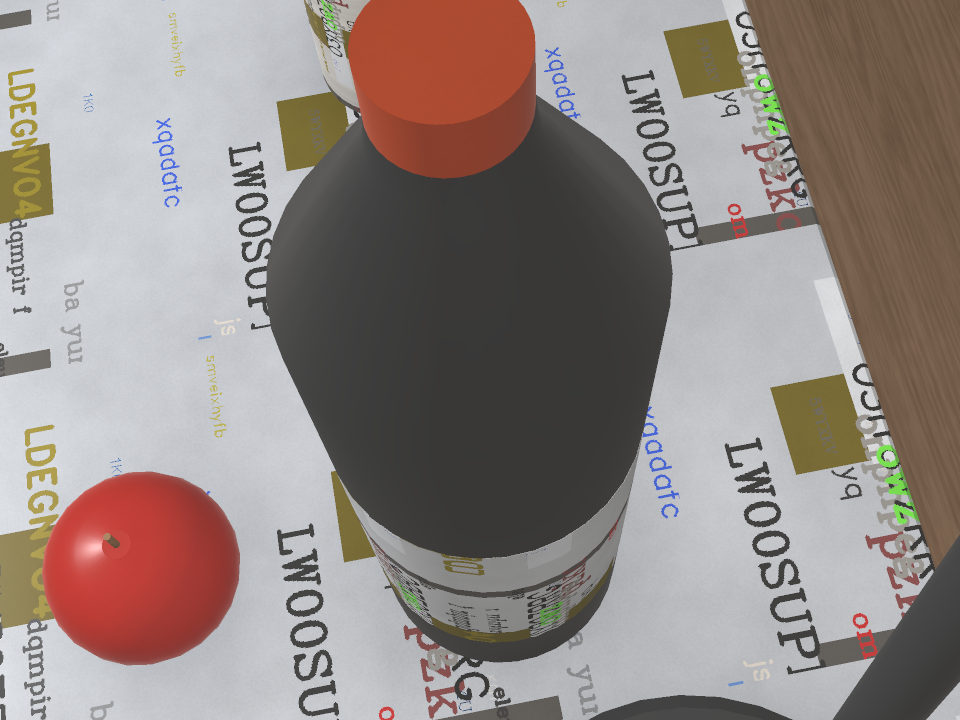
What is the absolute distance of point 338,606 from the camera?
48.3 centimetres

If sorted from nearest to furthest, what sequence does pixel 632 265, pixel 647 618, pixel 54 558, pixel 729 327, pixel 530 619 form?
pixel 632 265 < pixel 530 619 < pixel 54 558 < pixel 647 618 < pixel 729 327

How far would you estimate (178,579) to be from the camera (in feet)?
1.42

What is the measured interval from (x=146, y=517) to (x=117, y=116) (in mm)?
221

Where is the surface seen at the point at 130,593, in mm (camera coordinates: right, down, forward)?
(-117, 78, 427)

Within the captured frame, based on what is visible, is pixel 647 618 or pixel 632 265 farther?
pixel 647 618

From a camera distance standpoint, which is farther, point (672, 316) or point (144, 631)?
point (672, 316)

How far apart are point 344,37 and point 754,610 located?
0.904 ft

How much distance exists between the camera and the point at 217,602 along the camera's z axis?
0.45 meters

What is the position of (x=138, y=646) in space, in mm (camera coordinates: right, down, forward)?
(-116, 98, 434)

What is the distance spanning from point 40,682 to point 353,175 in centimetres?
32.3

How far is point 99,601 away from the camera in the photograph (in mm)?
427

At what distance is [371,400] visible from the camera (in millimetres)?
254

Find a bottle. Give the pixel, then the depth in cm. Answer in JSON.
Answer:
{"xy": [474, 326], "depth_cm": 23.6}

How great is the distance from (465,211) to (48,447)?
0.34 m

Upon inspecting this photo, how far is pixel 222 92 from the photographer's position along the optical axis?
1.894 ft

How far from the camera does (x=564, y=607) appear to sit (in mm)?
413

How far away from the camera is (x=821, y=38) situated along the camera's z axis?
132.8 centimetres
